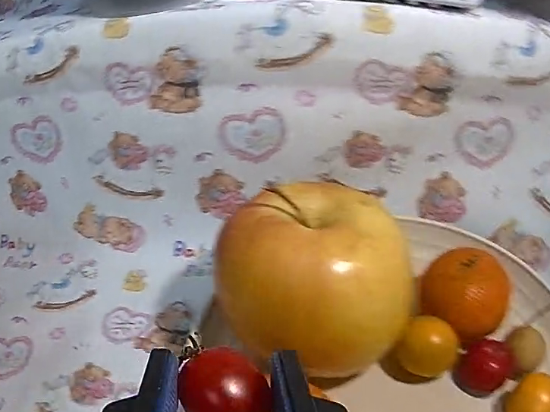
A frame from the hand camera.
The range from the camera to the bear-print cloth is 277 mm.
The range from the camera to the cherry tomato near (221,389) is 111 mm.
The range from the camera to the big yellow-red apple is 170 mm.
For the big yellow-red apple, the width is 80 mm.
